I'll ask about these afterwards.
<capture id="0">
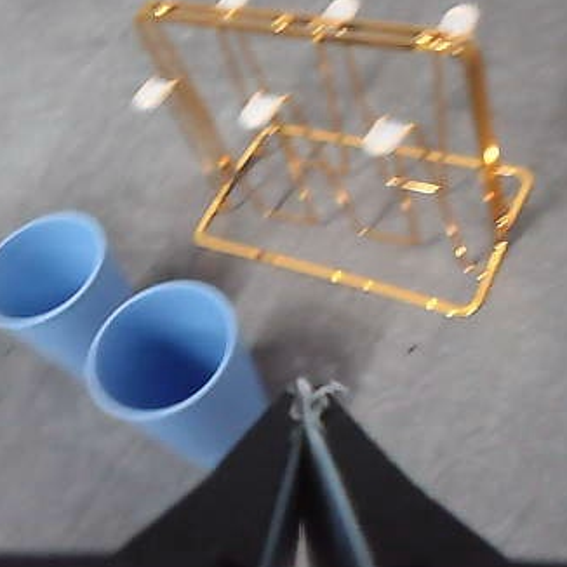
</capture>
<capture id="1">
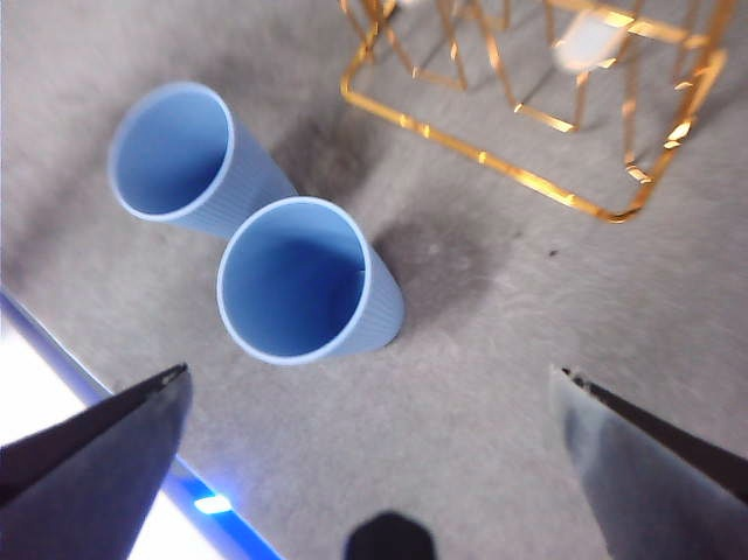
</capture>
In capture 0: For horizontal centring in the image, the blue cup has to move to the right.
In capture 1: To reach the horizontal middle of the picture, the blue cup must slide right.
